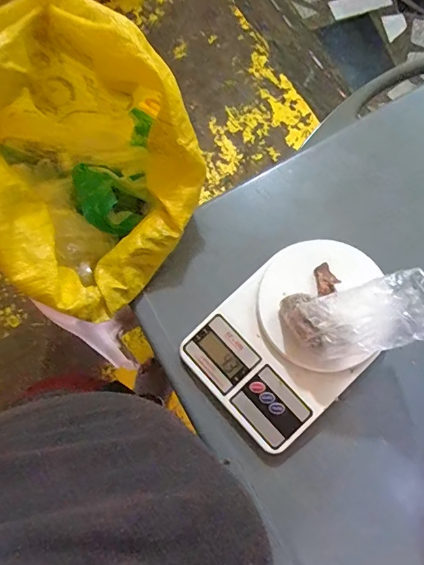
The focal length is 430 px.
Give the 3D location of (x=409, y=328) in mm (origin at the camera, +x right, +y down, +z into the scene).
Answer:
(176, 41, 387)

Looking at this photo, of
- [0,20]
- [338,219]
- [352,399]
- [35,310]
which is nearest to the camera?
[0,20]

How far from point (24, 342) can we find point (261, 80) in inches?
48.13

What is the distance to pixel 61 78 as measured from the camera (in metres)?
0.47

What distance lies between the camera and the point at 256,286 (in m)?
0.47

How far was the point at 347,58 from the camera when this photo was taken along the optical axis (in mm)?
1736

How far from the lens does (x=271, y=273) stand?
46.9cm

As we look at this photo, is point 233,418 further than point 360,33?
No

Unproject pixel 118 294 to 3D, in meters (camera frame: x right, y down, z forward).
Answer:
(-0.103, 0.013, 0.475)

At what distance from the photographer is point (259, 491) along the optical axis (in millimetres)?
450

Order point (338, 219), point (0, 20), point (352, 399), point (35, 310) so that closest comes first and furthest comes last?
point (0, 20)
point (352, 399)
point (338, 219)
point (35, 310)

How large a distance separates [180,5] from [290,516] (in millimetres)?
1777

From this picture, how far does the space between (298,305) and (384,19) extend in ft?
5.70

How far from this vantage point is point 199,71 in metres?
1.59

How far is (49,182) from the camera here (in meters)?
0.61

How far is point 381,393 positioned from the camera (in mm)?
474

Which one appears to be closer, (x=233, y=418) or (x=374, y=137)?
(x=233, y=418)

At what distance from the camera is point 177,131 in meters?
0.43

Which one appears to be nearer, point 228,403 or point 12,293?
point 228,403

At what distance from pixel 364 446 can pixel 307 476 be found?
6.9 cm

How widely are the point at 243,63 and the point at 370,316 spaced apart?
1471 millimetres

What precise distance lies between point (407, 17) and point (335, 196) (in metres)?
1.55

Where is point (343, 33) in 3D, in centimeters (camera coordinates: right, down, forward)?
(52.4, -99.0, 172.4)
